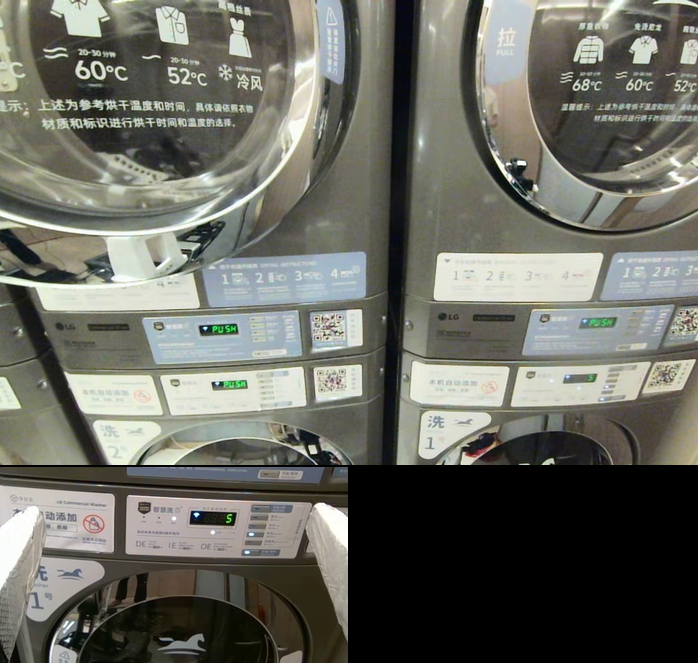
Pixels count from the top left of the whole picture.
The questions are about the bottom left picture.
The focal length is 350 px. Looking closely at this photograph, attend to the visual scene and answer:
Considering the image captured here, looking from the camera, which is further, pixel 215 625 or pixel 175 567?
pixel 215 625

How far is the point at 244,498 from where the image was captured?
510 mm

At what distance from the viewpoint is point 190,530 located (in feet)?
1.761

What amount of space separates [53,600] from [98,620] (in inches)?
3.64

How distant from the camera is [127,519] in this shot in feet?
1.707

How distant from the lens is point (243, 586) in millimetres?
625

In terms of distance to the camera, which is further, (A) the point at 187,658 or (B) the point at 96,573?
(A) the point at 187,658

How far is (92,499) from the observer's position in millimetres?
499

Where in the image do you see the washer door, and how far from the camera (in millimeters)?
(180, 652), 728 millimeters

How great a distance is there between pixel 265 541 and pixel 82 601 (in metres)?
0.329

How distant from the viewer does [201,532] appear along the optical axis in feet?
1.770

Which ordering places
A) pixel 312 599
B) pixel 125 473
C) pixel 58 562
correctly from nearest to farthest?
1. pixel 125 473
2. pixel 58 562
3. pixel 312 599

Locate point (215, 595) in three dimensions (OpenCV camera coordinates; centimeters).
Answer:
(7.2, 5.2, 63.4)

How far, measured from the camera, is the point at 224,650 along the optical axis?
0.734m

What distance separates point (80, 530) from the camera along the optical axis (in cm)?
53.1

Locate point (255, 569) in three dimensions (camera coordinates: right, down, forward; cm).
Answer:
(13.4, 0.6, 59.7)

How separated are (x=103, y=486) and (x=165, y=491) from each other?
0.090 metres

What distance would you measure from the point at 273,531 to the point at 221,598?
159mm
